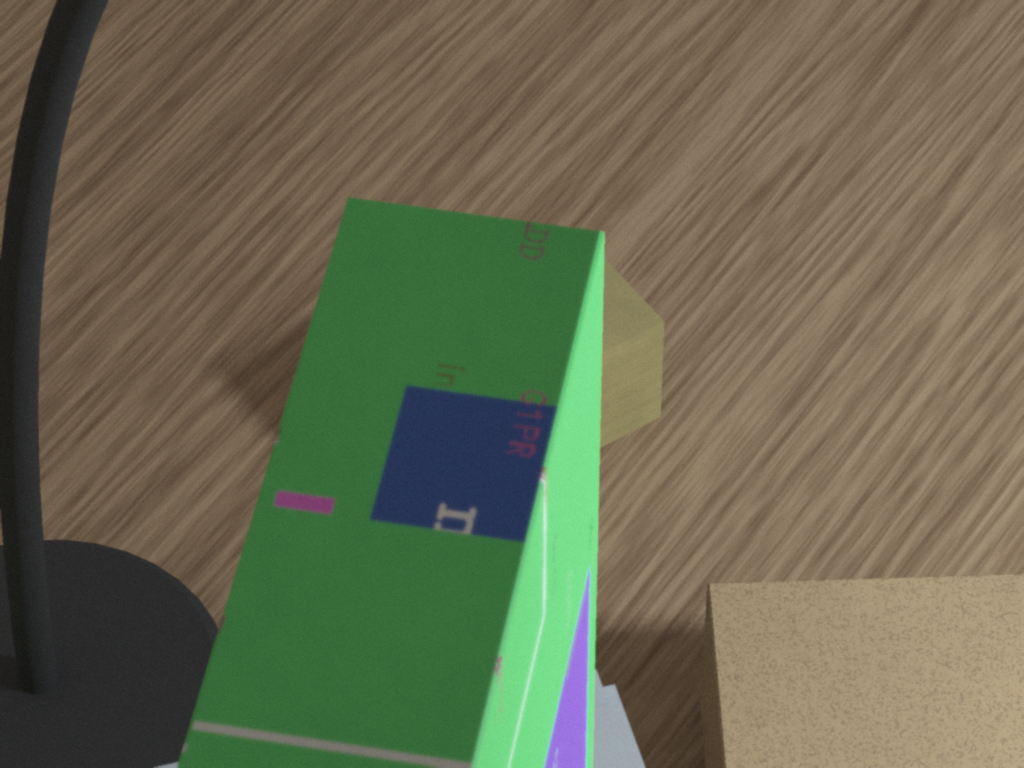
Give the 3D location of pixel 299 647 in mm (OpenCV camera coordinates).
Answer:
(-39, 49, 743)

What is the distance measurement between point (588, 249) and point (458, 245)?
2.6 cm

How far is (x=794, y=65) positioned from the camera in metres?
1.694

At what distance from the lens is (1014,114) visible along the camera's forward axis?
5.495 feet

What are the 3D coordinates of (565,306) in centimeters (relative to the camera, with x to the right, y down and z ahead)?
(1.1, -1.5, 80.0)

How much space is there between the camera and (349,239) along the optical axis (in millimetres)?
812

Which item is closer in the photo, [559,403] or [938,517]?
[559,403]

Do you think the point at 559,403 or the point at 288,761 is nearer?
the point at 288,761

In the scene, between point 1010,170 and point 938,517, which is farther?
point 1010,170

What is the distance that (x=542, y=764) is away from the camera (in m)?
0.839

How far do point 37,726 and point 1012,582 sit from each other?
1.152 feet

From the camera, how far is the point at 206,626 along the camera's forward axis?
147.5 centimetres

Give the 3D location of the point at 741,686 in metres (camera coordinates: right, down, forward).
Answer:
(0.079, 0.104, 1.387)

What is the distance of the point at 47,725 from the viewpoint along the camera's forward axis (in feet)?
4.740

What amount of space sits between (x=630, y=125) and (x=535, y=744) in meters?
0.871

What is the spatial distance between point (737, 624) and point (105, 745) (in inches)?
9.09

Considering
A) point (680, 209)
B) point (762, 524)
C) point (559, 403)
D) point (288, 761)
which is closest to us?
point (288, 761)

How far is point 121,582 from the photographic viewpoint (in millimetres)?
1488

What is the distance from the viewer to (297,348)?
1589 mm

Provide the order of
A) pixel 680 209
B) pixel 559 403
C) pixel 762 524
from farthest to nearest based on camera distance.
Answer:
pixel 680 209 > pixel 762 524 > pixel 559 403

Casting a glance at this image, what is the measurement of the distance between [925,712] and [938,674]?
17 millimetres

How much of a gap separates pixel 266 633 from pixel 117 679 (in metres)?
0.722

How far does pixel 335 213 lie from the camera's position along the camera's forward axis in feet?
5.373
